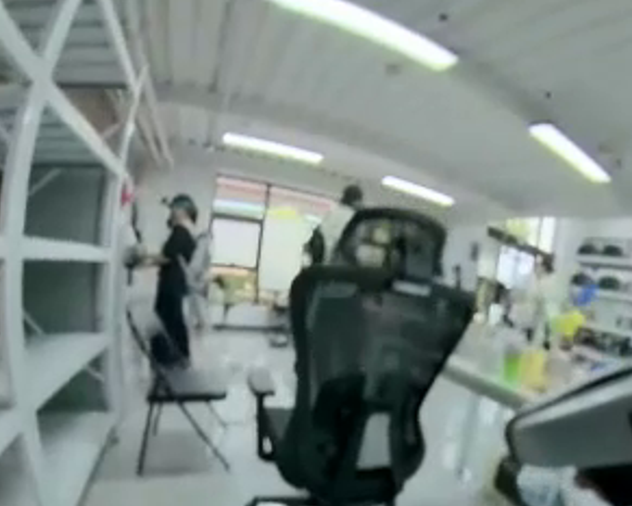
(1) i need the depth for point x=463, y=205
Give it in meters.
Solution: Approx. 4.697 meters
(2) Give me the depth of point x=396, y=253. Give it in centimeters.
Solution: Approx. 78.5 centimeters
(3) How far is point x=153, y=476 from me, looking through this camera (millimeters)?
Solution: Approx. 1272 millimeters
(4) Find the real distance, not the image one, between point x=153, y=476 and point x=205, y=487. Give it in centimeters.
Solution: Approx. 27.6 centimeters
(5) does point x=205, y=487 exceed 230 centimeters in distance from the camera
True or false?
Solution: False
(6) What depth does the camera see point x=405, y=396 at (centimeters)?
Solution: Approx. 86.1 centimeters
